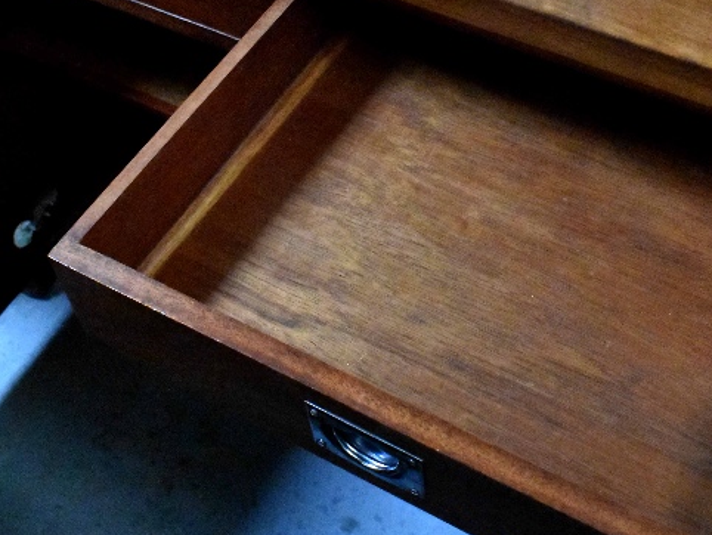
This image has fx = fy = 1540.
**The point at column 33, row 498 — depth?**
151.9 cm

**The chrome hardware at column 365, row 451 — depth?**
96.2 cm

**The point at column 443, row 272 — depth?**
102.1 cm

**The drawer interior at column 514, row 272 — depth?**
101.7 cm

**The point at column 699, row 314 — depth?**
99.2 cm

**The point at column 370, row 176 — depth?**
107.1 cm

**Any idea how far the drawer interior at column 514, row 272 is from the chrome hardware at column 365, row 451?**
15.6 cm

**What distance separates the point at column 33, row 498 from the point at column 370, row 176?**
64.1 cm

